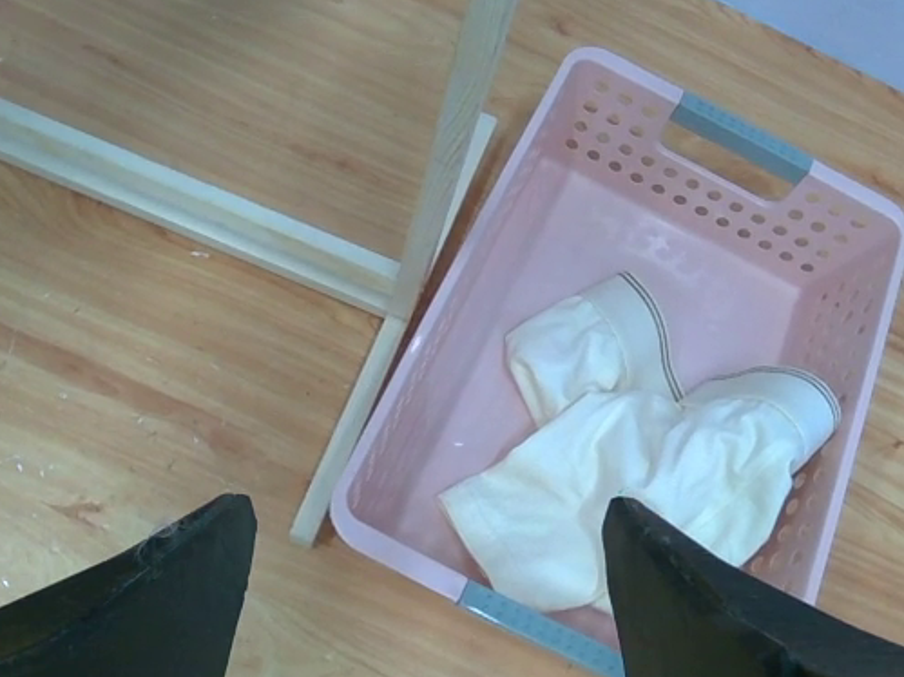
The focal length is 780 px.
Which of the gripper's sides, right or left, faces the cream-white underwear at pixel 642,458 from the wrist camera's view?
right
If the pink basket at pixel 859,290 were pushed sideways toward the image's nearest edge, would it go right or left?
right
